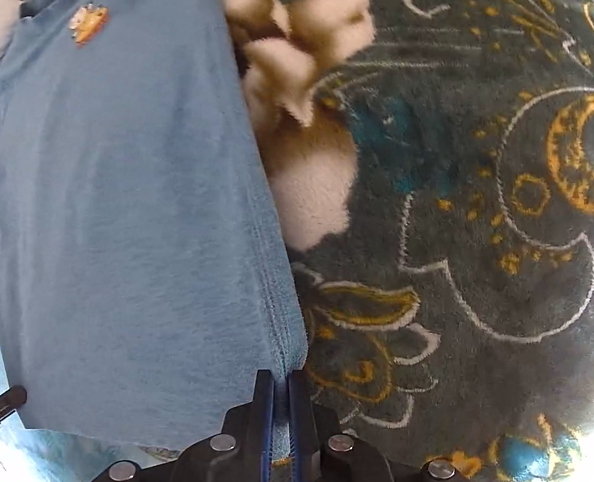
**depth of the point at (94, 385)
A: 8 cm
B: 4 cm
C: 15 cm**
C: 15 cm

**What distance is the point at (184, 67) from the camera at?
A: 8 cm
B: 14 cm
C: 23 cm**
B: 14 cm

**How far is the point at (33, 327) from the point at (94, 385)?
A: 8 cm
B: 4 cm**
A: 8 cm

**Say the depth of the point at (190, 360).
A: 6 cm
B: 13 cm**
B: 13 cm

